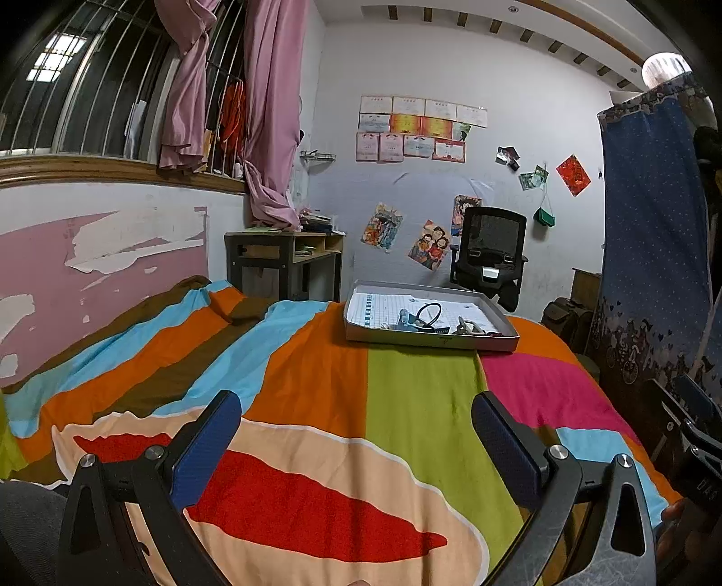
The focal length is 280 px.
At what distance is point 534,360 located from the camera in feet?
1.563

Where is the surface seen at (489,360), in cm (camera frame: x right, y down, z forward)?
(25.1, 8.8, 47.8)

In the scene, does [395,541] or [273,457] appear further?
[273,457]

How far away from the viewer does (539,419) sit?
15.03 inches

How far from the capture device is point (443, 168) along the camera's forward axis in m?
2.058

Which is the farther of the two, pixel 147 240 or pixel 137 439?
pixel 147 240

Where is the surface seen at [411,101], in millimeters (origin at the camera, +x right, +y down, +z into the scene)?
(493, -1911, 1916)

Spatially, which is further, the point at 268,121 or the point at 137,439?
the point at 268,121

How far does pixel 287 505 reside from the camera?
0.767 ft

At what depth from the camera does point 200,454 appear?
0.072 m

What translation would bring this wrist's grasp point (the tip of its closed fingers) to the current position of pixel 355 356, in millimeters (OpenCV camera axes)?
(-1, 38, 349)

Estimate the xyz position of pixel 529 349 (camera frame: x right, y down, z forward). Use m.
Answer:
(0.372, 0.075, 0.512)

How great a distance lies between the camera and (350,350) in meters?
0.493

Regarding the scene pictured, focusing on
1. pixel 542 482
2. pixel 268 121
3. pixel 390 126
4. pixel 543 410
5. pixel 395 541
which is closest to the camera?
pixel 542 482

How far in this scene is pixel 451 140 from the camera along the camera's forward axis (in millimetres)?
1966

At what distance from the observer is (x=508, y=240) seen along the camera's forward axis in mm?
1614

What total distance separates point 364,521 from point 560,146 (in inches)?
119.76

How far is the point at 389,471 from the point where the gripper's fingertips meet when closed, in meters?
0.222

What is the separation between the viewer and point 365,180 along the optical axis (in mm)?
2210

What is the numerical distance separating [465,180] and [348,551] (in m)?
2.494

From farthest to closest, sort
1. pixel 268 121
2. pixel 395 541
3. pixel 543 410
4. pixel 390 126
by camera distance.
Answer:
pixel 390 126 → pixel 268 121 → pixel 543 410 → pixel 395 541

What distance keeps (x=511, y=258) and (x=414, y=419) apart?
1691mm

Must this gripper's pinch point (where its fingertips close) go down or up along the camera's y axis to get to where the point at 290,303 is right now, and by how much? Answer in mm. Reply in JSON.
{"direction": "up", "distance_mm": 70}

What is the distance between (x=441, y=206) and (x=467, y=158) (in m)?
0.522

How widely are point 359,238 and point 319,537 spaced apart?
2.326m

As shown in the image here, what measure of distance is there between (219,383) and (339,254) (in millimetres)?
1951

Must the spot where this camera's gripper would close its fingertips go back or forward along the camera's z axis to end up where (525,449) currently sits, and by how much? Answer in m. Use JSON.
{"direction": "back", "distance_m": 0.064}
